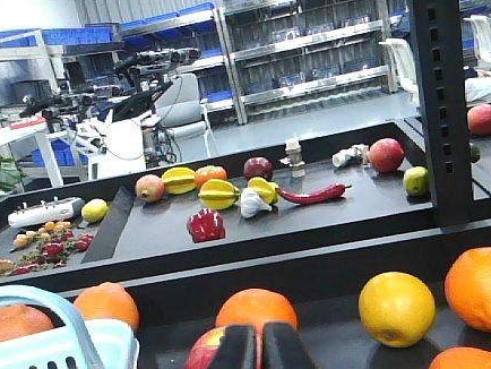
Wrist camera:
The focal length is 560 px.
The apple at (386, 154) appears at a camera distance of 127.1 cm.
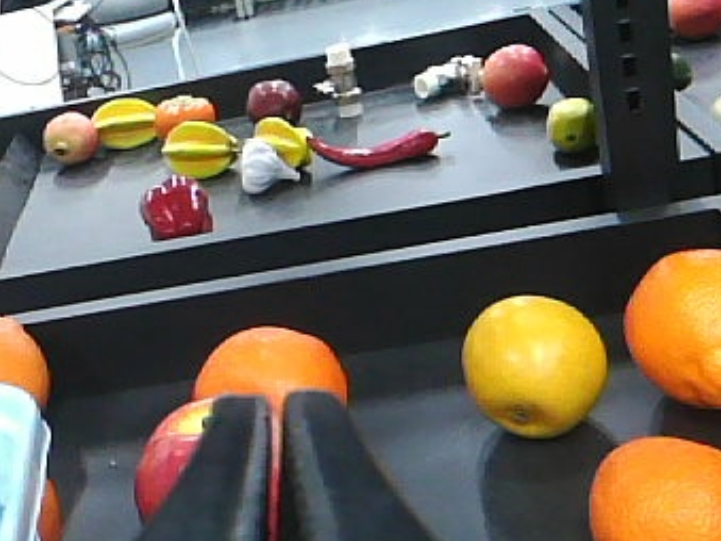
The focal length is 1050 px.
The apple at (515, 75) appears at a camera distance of 127.1 cm.
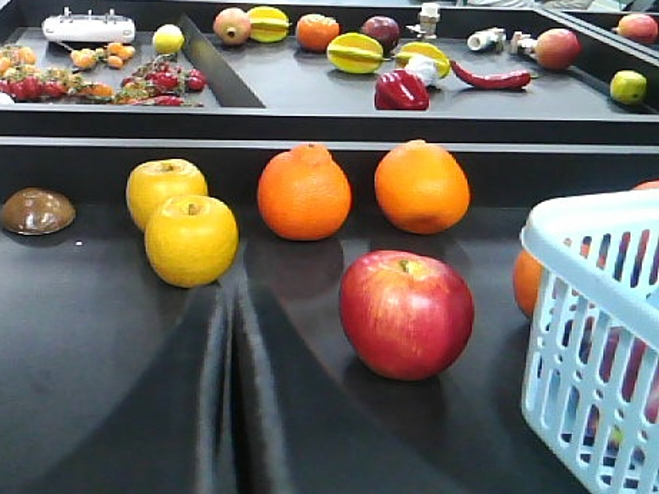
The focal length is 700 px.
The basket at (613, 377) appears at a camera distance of 39.8 cm.
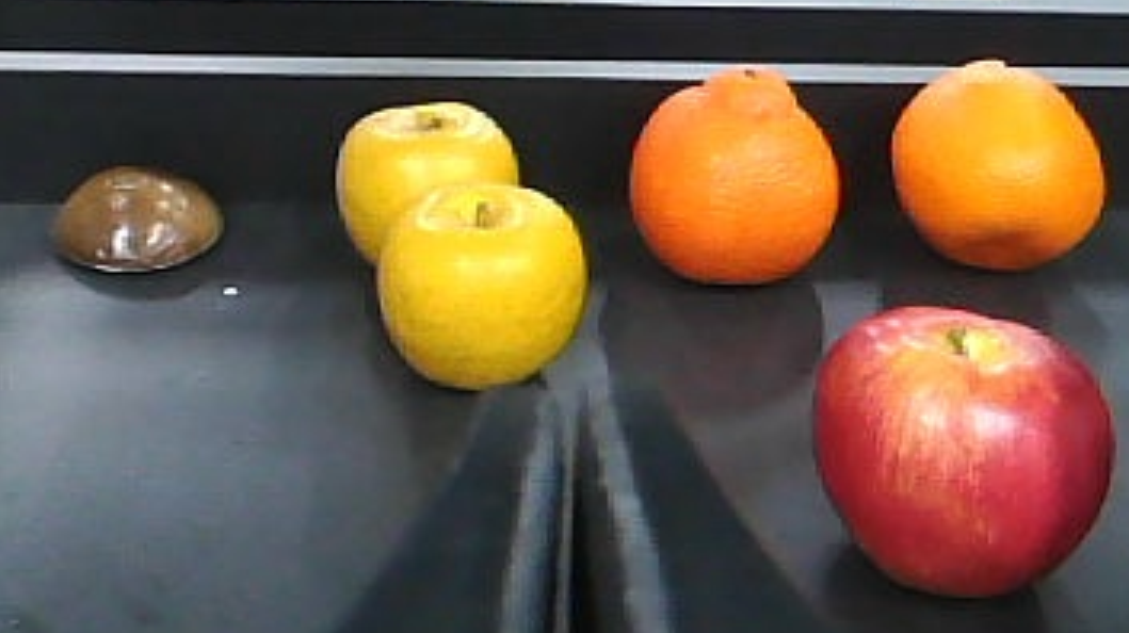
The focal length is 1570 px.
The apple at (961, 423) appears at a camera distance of 49.9 cm.
